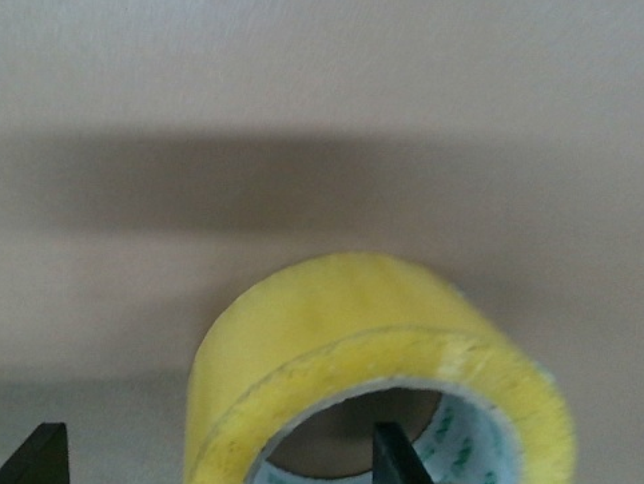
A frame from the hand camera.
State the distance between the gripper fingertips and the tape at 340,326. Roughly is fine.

7 centimetres

